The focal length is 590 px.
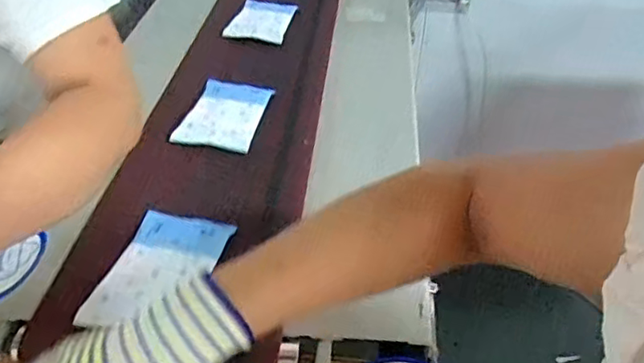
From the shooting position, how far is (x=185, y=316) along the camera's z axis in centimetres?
33.2

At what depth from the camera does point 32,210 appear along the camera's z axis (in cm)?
48.0

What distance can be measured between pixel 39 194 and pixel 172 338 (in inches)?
8.54

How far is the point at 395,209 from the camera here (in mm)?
365

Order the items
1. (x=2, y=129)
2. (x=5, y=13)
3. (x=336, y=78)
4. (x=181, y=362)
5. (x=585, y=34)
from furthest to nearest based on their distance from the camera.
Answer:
(x=585, y=34) → (x=336, y=78) → (x=2, y=129) → (x=5, y=13) → (x=181, y=362)

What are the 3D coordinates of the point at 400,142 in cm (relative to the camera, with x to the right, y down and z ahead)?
(18.0, -8.9, 134.2)

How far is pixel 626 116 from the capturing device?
1.470m

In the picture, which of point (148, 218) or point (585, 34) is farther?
point (585, 34)

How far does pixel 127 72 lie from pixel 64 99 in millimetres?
75

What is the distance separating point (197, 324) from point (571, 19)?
1.411 m

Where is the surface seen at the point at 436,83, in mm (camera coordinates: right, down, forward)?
(273, -232, 1388)

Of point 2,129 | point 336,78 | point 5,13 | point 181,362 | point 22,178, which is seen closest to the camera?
point 181,362

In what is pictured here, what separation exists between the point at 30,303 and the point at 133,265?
83 millimetres

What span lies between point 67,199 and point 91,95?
8.8cm

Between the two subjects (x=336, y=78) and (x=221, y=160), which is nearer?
(x=221, y=160)

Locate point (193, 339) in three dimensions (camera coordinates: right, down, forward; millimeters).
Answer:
(-68, 84, 329)

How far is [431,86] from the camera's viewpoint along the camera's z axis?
4.567 feet

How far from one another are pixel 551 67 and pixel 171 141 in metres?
1.235

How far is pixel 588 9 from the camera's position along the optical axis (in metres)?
1.422

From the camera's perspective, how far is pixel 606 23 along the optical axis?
1480 millimetres

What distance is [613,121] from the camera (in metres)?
1.482

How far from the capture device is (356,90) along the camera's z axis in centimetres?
131.5

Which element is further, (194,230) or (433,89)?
(433,89)
